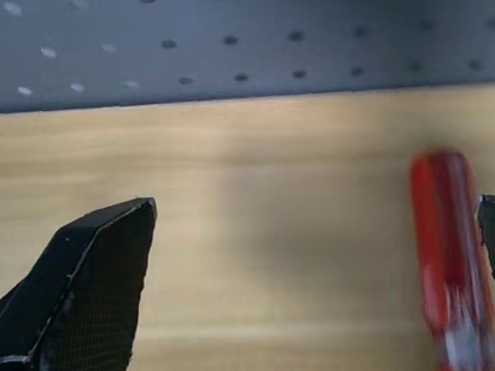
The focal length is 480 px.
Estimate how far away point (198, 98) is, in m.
0.21
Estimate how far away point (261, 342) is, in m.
0.15
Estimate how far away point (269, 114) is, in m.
0.19
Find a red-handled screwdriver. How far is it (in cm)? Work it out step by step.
Pixel: (455, 283)
Edges: (423, 309), (490, 300)
Span in the image = sqrt((490 - 423)^2 + (309 - 300)^2) = 68 px
Real span ≈ 2.2 cm
Distance = focal length * real span / span in the image = 480 * 2.2 / 68 = 15.5 cm
